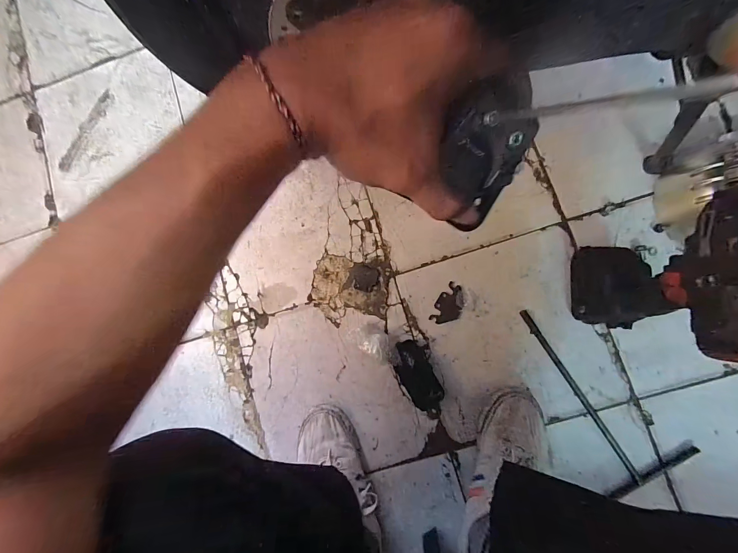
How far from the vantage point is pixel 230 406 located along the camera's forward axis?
0.57 metres

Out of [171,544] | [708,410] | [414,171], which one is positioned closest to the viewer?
[414,171]

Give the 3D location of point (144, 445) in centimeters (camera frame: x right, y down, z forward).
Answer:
(-18.1, 13.6, 26.1)

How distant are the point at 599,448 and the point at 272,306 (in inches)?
22.84

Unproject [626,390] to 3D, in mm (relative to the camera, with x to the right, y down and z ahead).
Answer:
(405, 179, 509)

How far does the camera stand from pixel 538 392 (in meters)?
0.53

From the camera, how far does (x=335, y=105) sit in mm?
144

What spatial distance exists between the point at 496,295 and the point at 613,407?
24.2 centimetres

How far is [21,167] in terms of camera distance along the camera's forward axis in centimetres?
65.2

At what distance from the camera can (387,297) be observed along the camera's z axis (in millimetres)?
560

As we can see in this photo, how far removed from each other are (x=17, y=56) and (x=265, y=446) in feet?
3.15

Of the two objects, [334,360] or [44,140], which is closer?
[334,360]

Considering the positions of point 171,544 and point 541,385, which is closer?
point 171,544

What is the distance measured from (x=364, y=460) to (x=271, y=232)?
42.6cm

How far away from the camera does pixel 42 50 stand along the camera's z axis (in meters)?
0.69

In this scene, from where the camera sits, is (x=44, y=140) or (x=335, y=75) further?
(x=44, y=140)

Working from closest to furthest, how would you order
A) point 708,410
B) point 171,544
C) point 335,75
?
point 335,75, point 171,544, point 708,410

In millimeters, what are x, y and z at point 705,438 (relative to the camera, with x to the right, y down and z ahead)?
(518, 249, 498)

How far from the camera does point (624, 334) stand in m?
0.52

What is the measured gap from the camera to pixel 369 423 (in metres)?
0.54

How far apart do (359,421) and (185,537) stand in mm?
299

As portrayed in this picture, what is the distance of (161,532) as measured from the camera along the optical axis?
0.27 metres

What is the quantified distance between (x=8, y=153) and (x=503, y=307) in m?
1.02
